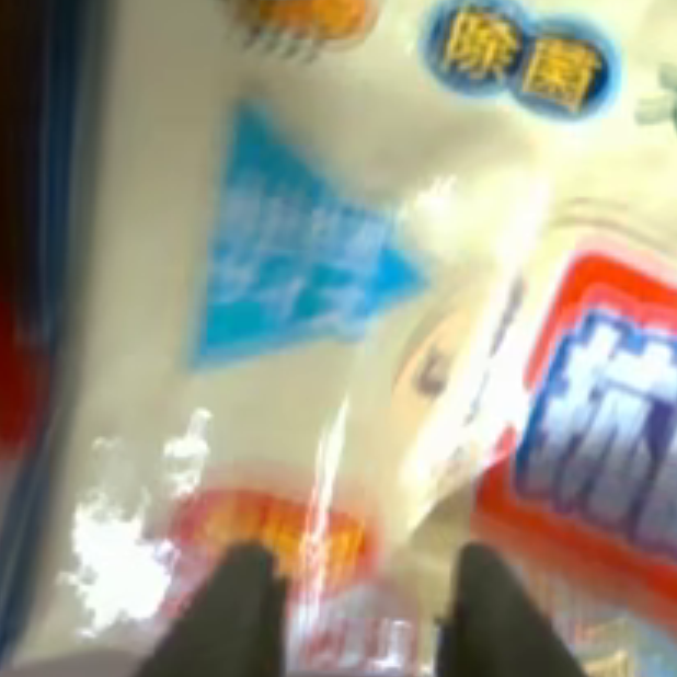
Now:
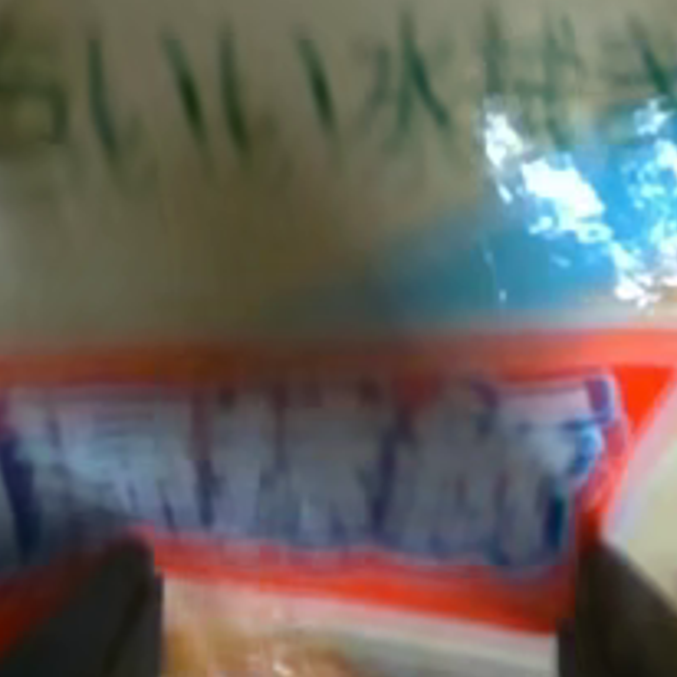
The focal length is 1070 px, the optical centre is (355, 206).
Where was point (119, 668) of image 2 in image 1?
on the gripper
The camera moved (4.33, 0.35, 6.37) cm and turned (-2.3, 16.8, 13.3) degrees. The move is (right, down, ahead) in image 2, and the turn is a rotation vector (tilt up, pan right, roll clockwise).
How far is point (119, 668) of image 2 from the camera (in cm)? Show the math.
In image 1: it moves with the camera, so can't triangulate
Depth ≈ 7.9 cm
